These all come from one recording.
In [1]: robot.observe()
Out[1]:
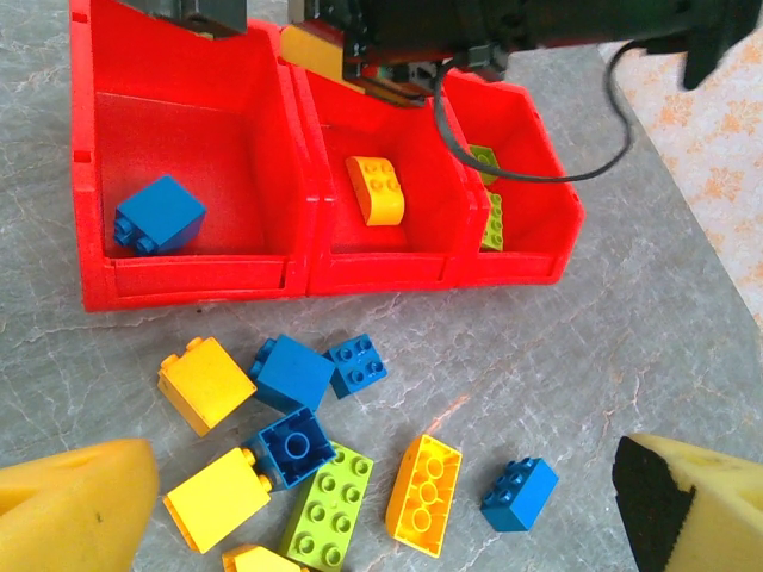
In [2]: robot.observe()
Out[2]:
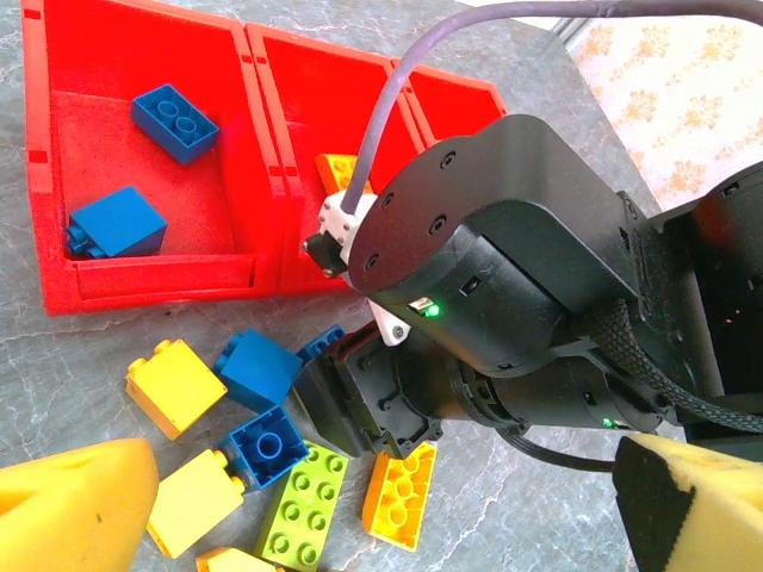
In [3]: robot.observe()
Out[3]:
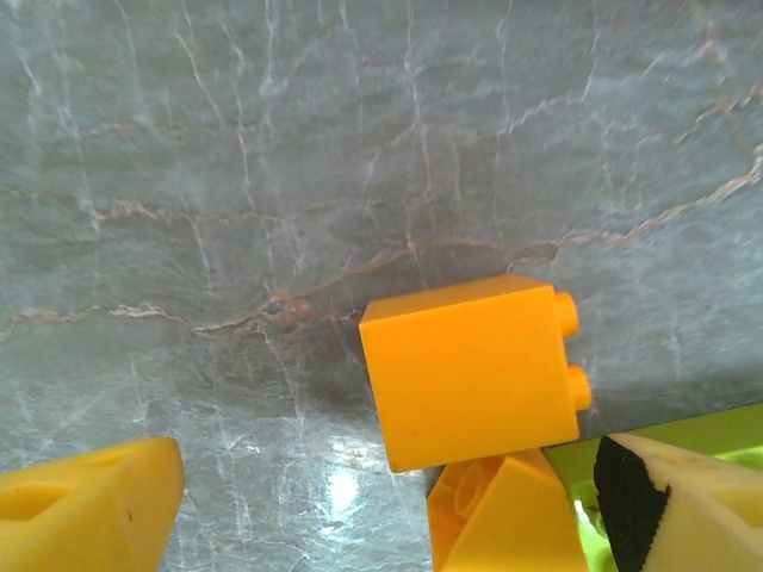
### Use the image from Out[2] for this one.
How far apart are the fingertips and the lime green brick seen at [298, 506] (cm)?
18.5 cm

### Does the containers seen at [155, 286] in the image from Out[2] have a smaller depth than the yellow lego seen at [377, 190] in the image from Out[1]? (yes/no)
yes

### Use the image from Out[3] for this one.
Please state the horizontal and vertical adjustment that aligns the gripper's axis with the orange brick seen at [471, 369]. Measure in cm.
right by 1.7 cm, then up by 1.7 cm

